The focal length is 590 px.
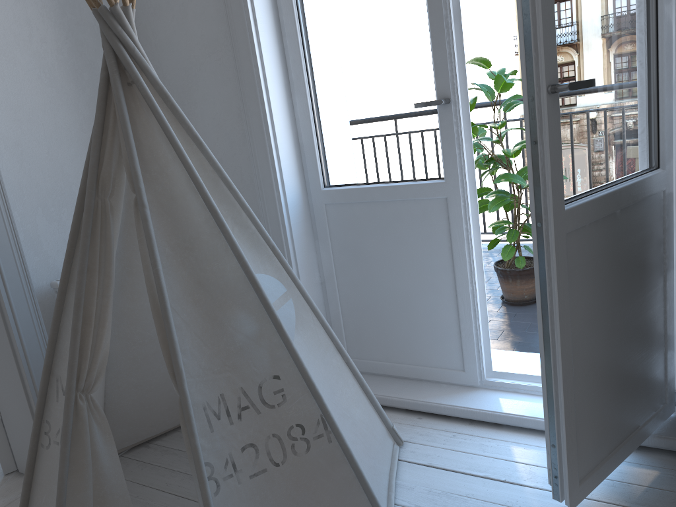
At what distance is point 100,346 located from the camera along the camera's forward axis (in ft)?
4.74

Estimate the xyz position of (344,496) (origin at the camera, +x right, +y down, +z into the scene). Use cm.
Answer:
(2, 62, 151)

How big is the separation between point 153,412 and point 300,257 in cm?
79

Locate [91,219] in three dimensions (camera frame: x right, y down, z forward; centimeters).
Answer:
(-61, -10, 145)

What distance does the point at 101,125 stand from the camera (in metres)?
1.48

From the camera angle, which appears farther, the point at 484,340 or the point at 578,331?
the point at 484,340

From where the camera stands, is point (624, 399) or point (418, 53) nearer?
point (624, 399)

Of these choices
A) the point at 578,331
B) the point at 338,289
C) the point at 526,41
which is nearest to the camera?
the point at 526,41

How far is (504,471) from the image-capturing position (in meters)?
1.75

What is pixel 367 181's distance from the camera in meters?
2.15

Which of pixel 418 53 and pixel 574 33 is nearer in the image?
pixel 574 33

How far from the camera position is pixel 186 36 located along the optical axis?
2.22 metres

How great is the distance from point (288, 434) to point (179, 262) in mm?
515

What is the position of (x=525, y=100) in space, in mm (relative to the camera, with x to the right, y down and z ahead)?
(411, -346, 1280)

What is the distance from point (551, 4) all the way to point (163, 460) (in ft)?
6.09

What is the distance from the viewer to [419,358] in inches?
88.3

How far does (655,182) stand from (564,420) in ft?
2.25

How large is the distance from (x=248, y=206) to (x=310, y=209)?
0.67 meters

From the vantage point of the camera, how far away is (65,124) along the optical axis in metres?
2.09

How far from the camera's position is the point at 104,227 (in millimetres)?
1486

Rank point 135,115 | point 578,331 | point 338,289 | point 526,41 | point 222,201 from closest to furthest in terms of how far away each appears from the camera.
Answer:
point 526,41, point 578,331, point 135,115, point 222,201, point 338,289

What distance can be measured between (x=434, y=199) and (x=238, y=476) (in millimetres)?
1116

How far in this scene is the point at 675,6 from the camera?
142 centimetres
